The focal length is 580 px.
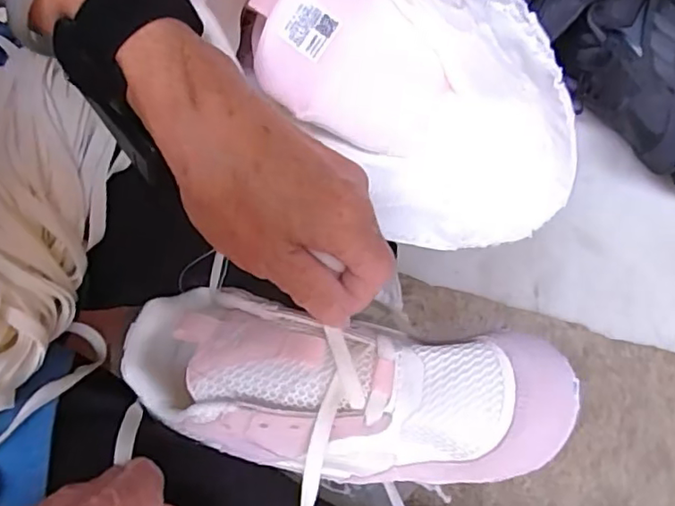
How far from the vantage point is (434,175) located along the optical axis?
301mm

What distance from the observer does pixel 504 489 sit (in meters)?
0.593

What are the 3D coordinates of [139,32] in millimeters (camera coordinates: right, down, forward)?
(-72, -80, 204)

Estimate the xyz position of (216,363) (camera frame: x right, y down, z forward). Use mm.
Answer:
(-59, 54, 286)

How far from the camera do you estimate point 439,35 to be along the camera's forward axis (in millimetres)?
293

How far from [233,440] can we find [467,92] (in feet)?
0.691

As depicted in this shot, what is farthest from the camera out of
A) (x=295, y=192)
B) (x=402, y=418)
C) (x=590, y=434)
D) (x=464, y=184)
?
(x=590, y=434)

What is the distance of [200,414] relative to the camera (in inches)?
10.99

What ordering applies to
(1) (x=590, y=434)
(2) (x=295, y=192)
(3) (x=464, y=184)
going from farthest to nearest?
1. (1) (x=590, y=434)
2. (3) (x=464, y=184)
3. (2) (x=295, y=192)

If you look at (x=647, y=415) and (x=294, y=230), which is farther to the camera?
(x=647, y=415)

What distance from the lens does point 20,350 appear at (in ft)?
0.964

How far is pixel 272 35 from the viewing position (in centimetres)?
29.7

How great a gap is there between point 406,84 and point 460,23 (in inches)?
1.60

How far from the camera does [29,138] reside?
0.295 m

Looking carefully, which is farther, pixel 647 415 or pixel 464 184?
pixel 647 415

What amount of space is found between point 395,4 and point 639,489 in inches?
21.53

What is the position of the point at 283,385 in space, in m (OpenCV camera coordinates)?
(-0.025, 0.062, 0.276)

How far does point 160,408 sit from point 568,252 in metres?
0.501

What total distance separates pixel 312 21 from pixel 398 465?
22.5 centimetres

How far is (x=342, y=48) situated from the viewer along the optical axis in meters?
0.300

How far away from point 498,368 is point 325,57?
0.584ft

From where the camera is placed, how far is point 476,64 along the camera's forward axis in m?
0.287
